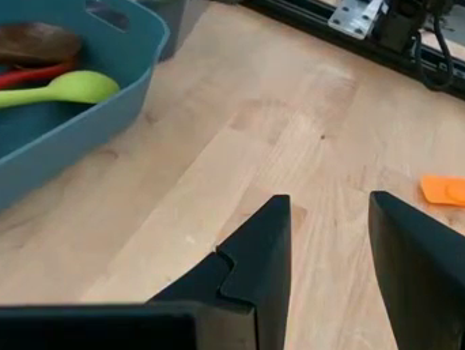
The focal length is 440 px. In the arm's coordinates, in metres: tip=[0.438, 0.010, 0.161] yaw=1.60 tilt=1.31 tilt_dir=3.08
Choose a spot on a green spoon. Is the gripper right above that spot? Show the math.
Green spoon: at (83, 86)
Spot straight below the gripper: below the picture
Error right in the picture ≈ -0.127 m
Error up in the picture ≈ 0.205 m
Picture right, in the arm's axes = (cos(yaw), sin(yaw)) = (cos(1.60), sin(1.60)) = (-0.029, 1.000)
Picture up, in the arm's axes = (-sin(yaw), cos(yaw)) = (-1.000, -0.029)
Move = error right × picture right + error up × picture up = -0.127 × (-0.029, 1.000) + 0.205 × (-1.000, -0.029) = (-0.201, -0.133) m
New position = tip + move = (0.438, 0.010) + (-0.201, -0.133) = (0.237, -0.123) m
Length of the move = √((-0.201)² + (-0.133)²) = 0.241 m
Lined up (within 0.02 m)? 0.241 ≥ 0.02, so no
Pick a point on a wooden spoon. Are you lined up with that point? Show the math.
Wooden spoon: at (26, 44)
Spot straight below the gripper: below the picture
Error right in the picture ≈ -0.178 m
Error up in the picture ≈ 0.228 m
Picture right, in the arm's axes = (cos(yaw), sin(yaw)) = (cos(1.60), sin(1.60)) = (-0.029, 1.000)
Picture up, in the arm's axes = (-sin(yaw), cos(yaw)) = (-1.000, -0.029)
Move = error right × picture right + error up × picture up = -0.178 × (-0.029, 1.000) + 0.228 × (-1.000, -0.029) = (-0.223, -0.185) m
New position = tip + move = (0.438, 0.010) + (-0.223, -0.185) = (0.215, -0.175) m
Length of the move = √((-0.223)² + (-0.185)²) = 0.290 m
Lined up (within 0.02 m)? 0.290 ≥ 0.02, so no
